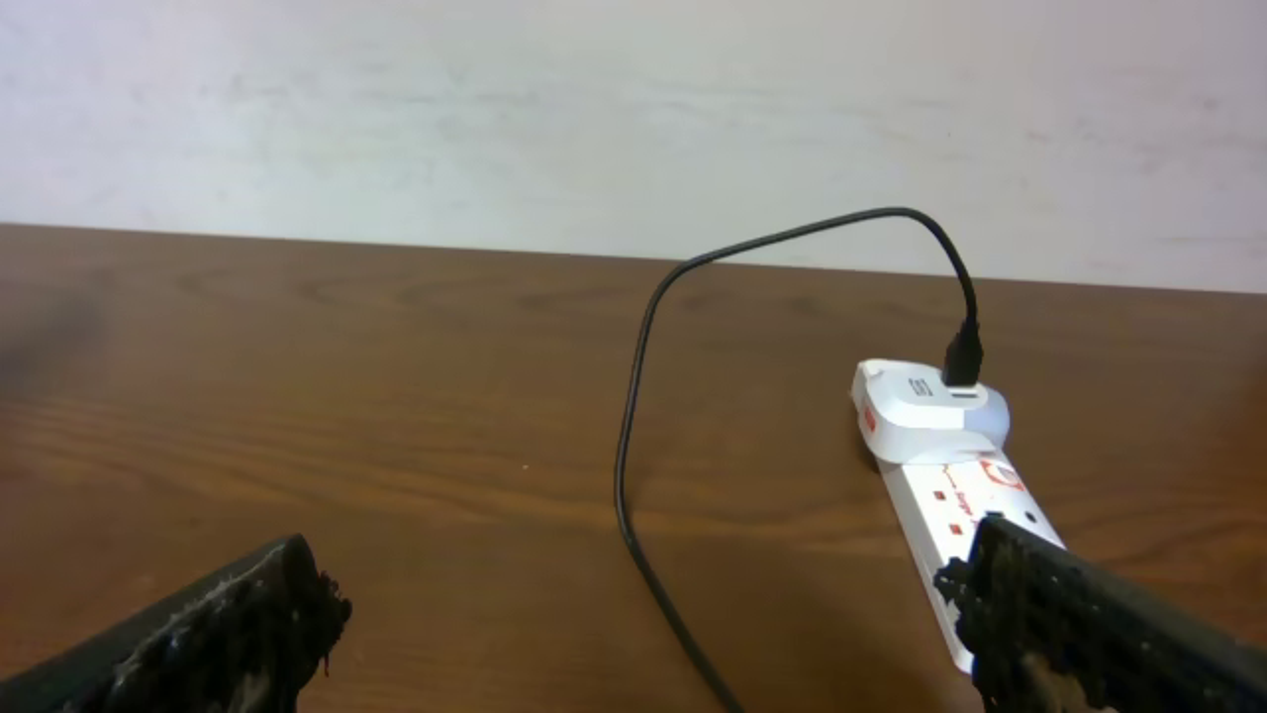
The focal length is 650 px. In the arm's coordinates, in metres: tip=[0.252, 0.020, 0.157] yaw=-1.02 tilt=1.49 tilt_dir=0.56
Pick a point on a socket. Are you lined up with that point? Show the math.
Socket: at (951, 494)
Where the gripper would land if lowered straight down: below the picture
Gap right in the picture: about 0.157 m
Gap up in the picture: about 0.176 m
Picture right, in the arm's axes = (cos(yaw), sin(yaw)) = (cos(-1.02), sin(-1.02)) = (0.523, -0.852)
Picture up, in the arm's axes = (-sin(yaw), cos(yaw)) = (0.852, 0.523)
Move = gap right * picture right + gap up * picture up = 0.157 * (0.523, -0.852) + 0.176 * (0.852, 0.523) = (0.232, -0.042) m
New position = tip + move = (0.252, 0.020) + (0.232, -0.042) = (0.484, -0.022) m
Length of the move = sqrt(0.232^2 + (-0.042)^2) = 0.236 m
Lined up (within 0.02 m)? 0.236 >= 0.02, so no
